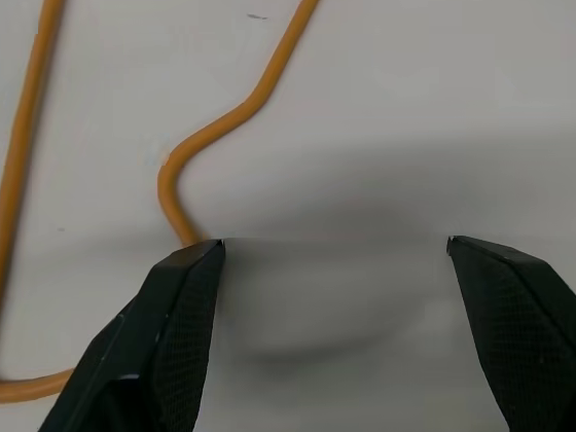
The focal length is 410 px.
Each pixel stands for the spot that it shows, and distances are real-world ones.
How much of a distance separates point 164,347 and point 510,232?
0.303 ft

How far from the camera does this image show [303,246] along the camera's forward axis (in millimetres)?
106

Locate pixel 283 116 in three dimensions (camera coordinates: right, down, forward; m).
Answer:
(-0.001, -0.028, 0.114)

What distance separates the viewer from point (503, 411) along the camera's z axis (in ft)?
0.244

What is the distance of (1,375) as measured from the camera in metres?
0.099

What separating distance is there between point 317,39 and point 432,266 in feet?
0.238

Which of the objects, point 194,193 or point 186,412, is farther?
point 194,193

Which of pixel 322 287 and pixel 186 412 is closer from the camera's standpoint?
pixel 186 412

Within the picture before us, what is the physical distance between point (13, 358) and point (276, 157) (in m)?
0.083

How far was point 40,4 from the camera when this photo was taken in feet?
0.410

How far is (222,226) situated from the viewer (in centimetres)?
10.7

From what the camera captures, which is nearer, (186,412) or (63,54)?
(186,412)

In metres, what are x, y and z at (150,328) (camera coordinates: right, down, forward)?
(-0.022, 0.018, 0.064)

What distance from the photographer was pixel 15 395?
0.317ft

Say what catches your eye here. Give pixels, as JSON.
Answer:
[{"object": "wire", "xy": [286, 45]}]

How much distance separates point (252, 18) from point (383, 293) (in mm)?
87

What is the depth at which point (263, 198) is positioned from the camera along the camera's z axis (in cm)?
10.9

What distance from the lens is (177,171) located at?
108 mm
